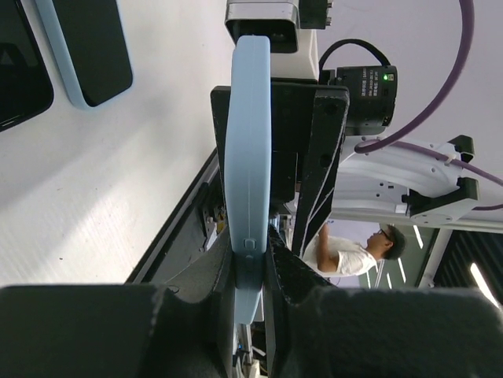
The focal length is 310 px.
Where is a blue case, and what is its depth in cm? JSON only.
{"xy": [250, 157], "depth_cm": 8.5}
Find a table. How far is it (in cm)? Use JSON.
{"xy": [102, 205], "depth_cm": 28.2}
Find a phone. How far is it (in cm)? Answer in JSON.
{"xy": [20, 63], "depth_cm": 18.4}
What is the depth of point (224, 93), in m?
0.189
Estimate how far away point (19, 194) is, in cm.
20.1
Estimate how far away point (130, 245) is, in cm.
33.3
